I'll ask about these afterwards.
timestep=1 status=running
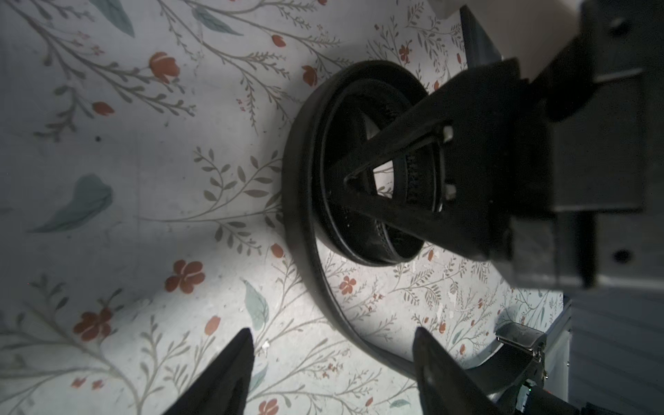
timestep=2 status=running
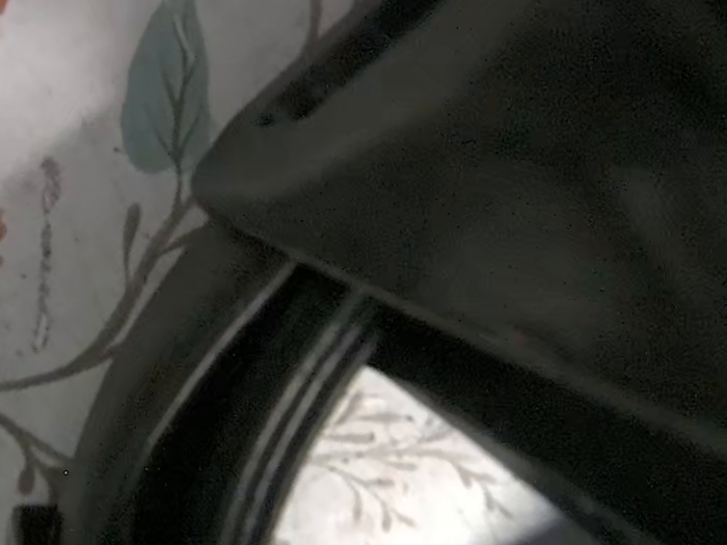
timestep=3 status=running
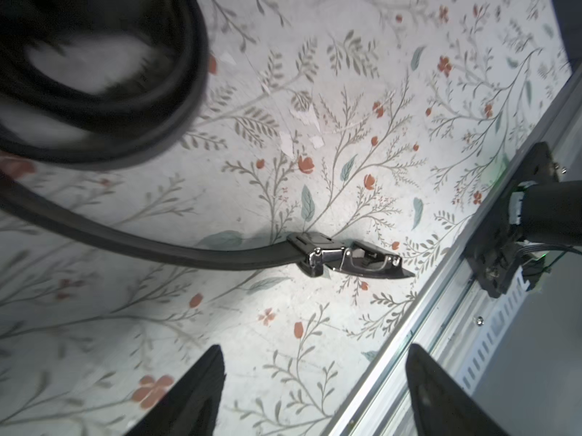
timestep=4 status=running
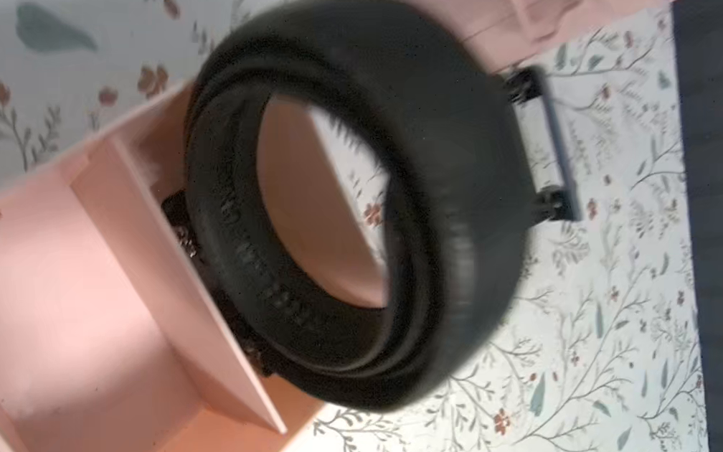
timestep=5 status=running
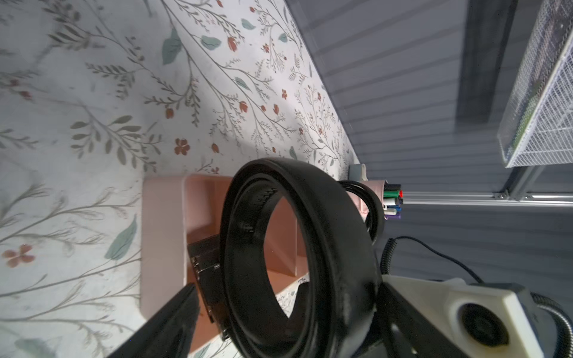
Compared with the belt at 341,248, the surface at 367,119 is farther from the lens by 515 millimetres.
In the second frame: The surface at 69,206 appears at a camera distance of 103 millimetres.
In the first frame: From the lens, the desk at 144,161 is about 105 millimetres away.
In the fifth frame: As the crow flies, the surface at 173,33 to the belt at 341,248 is 243 millimetres.
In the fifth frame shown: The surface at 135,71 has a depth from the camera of 173 millimetres.
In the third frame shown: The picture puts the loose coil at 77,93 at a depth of 129 millimetres.
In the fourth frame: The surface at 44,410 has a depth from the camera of 162 millimetres.
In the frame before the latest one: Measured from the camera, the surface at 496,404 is 368 millimetres away.
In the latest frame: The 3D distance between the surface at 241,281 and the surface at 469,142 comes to 711 millimetres.
